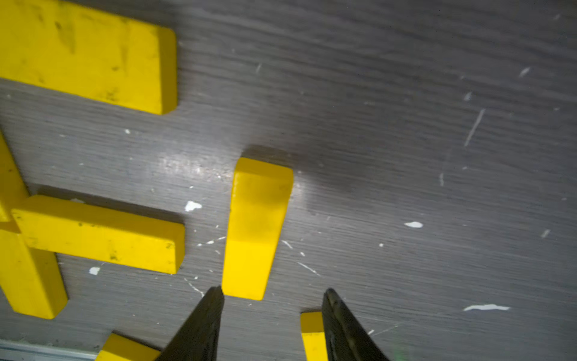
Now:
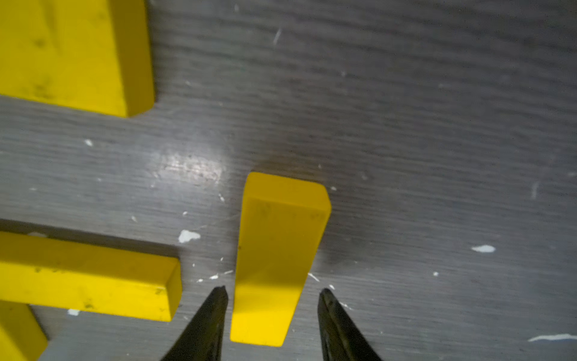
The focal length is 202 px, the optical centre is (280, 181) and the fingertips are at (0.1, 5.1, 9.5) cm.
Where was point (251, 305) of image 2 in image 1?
[237, 263]
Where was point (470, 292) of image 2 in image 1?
[410, 262]
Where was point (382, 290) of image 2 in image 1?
[341, 258]
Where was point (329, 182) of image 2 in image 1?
[296, 167]
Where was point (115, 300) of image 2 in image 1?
[134, 253]
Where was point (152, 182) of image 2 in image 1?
[169, 162]
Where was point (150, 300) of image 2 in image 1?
[161, 254]
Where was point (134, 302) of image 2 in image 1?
[149, 255]
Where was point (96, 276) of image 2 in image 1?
[123, 231]
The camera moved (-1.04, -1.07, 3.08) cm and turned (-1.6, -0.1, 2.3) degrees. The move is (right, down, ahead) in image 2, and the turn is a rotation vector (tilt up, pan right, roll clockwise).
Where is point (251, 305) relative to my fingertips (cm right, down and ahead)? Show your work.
In image 1: (237, 263)
Lens distortion: small
With the camera's turn undone = (237, 263) rotated by (1.6, 0.1, -2.3) degrees = (241, 258)
Disparity in y = 258 − 305 = -47 px
Pixels from centre = 258 − 181 = 77 px
Depth = (focal length × move down − pixels from centre × move ahead) / disparity = (202 × (-1.07) − 77 × 3.08) / (-47) = (-216.14 − 237.16) / (-47) = -453.3 / (-47) = 9.6 cm
Right of the camera ≈ -1.4 cm
Down from the camera ≈ 5.5 cm
From the fingertips = (right, down, depth) − fingertips = (-1.4, 5.5, 9.6) − (0.1, 5.1, 9.5) = (-1.5, 0.4, 0.1) cm
Between the fingers? yes
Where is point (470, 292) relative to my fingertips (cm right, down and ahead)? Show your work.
In image 1: (410, 262)
Lens distortion: small
With the camera's turn undone = (410, 262) rotated by (1.6, 0.1, -2.3) degrees = (412, 250)
Disparity in x = 412 − 470 = -58 px
Pixels from centre = 412 − 280 = 132 px
Depth = (focal length × move right − pixels from centre × move ahead) / disparity = (202 × (-1.04) − 132 × 3.08) / (-58) = (-210.08 − 406.56) / (-58) = -616.64 / (-58) = 10.6 cm
Right of the camera ≈ 10.0 cm
Down from the camera ≈ 5.4 cm
From the fingertips = (right, down, depth) − fingertips = (10.0, 5.4, 10.6) − (0.1, 5.1, 9.5) = (9.9, 0.3, 1.1) cm
Between the fingers? no
